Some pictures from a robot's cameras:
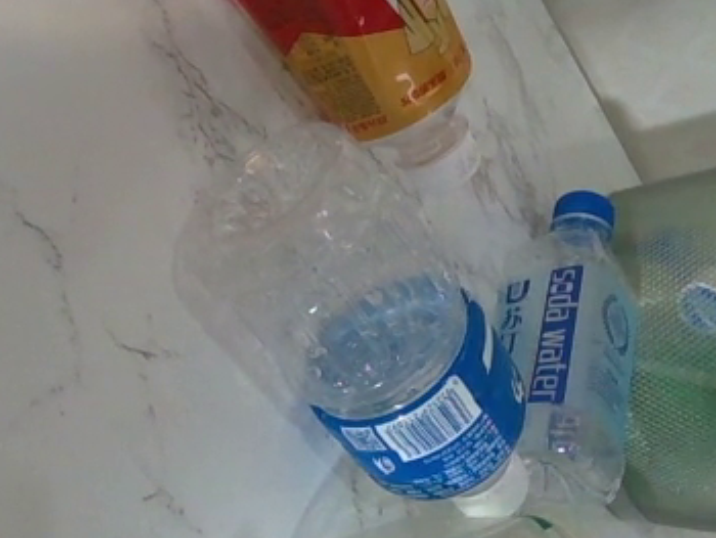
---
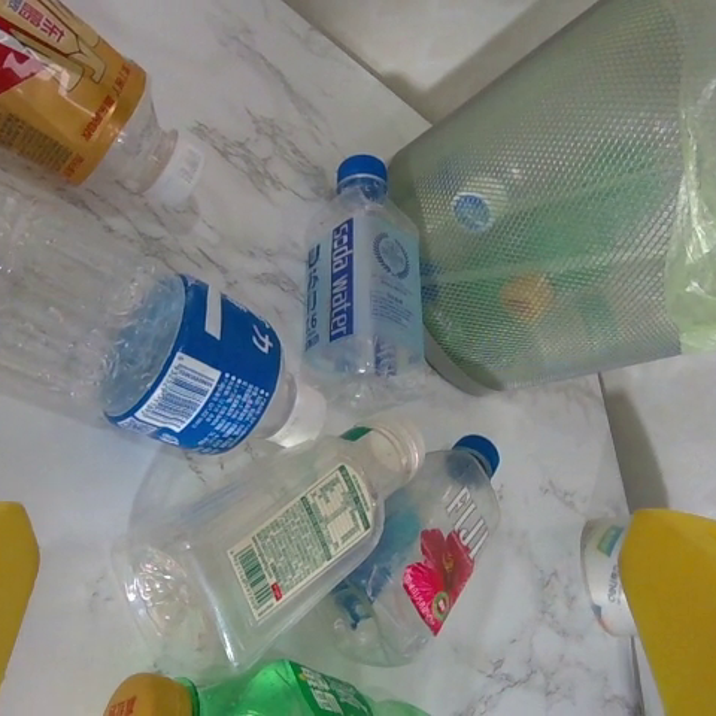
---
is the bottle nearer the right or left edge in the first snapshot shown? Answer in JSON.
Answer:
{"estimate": "right"}
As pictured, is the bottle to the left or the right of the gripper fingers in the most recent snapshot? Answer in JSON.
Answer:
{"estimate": "left"}
